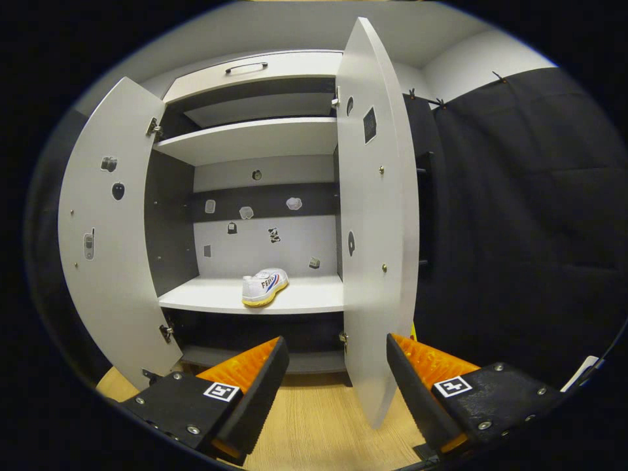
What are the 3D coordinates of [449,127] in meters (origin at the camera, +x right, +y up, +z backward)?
(0.718, 0.684, -0.826)

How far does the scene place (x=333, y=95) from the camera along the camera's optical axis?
51.0 centimetres

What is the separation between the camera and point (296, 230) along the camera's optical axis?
708 mm

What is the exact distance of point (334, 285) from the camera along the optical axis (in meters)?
0.580

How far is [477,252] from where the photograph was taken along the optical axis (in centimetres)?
73.6

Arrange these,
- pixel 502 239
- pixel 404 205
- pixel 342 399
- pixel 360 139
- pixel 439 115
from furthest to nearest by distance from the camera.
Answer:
1. pixel 439 115
2. pixel 502 239
3. pixel 342 399
4. pixel 360 139
5. pixel 404 205

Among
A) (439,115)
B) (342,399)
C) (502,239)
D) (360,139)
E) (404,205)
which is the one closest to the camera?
(404,205)

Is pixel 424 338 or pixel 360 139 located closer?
pixel 360 139

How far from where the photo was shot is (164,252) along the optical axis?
510mm

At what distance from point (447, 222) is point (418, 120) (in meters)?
0.787

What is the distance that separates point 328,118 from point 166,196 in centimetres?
52.0

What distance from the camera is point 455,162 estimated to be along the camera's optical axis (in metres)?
0.835

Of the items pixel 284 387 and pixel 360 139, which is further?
pixel 284 387

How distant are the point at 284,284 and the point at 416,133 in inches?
50.38

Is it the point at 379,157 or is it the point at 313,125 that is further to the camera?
the point at 313,125

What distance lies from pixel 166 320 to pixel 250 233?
431 mm

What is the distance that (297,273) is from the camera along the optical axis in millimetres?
723

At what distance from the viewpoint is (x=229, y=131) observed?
43.6 cm

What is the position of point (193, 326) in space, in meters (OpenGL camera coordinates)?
(-0.442, -0.362, -0.600)

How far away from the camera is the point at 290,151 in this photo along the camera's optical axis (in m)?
0.631

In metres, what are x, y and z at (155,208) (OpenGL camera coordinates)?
(-0.451, 0.089, -0.467)

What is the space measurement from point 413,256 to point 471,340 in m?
1.035

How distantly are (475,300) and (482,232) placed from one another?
364 millimetres
